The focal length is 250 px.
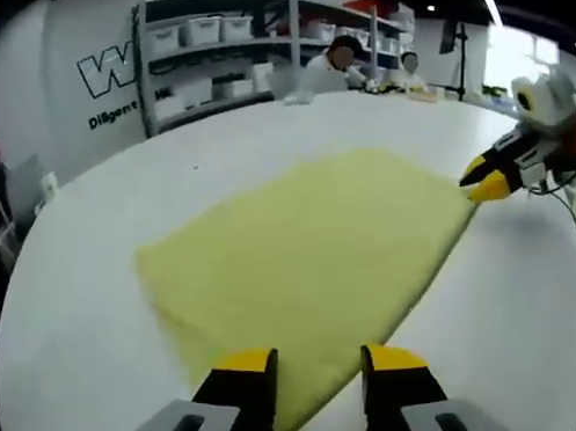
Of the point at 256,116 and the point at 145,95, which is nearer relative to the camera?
the point at 256,116

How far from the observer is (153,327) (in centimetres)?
15.8

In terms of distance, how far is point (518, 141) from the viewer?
184mm

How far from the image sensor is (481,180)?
0.770 ft

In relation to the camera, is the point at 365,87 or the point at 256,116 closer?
the point at 256,116

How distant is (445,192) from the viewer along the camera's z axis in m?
0.271

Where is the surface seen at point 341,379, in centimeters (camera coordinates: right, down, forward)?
(2.7, 9.2, 11.4)

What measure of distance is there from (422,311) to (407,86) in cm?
168.6

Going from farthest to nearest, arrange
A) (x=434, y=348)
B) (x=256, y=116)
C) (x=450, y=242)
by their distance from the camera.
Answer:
(x=256, y=116), (x=450, y=242), (x=434, y=348)

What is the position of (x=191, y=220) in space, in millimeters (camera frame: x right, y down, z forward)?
(-113, 4, 274)

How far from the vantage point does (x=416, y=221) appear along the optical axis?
0.226 m

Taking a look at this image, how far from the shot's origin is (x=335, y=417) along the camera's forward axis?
0.316 ft

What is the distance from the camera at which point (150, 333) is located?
15.4 centimetres

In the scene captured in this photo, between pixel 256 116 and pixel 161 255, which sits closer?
pixel 161 255

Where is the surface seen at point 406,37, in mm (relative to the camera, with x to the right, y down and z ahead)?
(2073, -3514, 3418)

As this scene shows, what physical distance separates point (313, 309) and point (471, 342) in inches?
4.46

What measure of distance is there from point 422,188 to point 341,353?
0.243 metres

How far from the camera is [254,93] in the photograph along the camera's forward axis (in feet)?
7.172

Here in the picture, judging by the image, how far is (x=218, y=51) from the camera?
217.1cm

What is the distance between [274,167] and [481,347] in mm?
347

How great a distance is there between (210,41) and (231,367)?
2263 mm

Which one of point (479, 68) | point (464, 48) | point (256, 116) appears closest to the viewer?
point (256, 116)

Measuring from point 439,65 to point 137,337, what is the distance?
5.803m
